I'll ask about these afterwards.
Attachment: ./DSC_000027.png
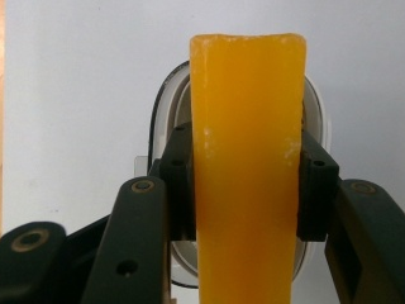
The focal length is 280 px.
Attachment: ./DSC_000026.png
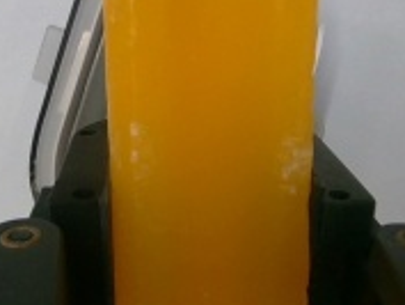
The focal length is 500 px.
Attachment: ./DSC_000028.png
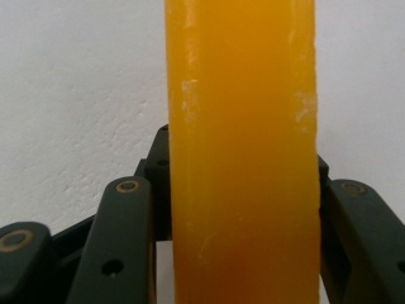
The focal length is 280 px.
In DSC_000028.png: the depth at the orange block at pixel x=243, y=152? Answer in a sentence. The camera's distance to the orange block at pixel x=243, y=152 comes out to 70 mm.
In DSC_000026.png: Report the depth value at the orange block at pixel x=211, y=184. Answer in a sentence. The camera sees the orange block at pixel x=211, y=184 at a depth of 78 mm.
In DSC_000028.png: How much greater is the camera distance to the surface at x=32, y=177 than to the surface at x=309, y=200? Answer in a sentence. Subtracting the depth of the surface at x=309, y=200 from that of the surface at x=32, y=177 gives 51 mm.
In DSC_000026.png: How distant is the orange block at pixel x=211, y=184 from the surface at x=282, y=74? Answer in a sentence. The distance of the surface at x=282, y=74 from the orange block at pixel x=211, y=184 is about 20 mm.
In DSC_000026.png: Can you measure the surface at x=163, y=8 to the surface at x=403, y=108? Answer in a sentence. The distance separating the surface at x=163, y=8 and the surface at x=403, y=108 is roughly 170 mm.
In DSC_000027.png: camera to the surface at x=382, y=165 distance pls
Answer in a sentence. The surface at x=382, y=165 appears at a camera distance of 167 mm.
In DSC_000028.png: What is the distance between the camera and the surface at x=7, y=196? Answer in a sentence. The surface at x=7, y=196 is at a depth of 123 mm.
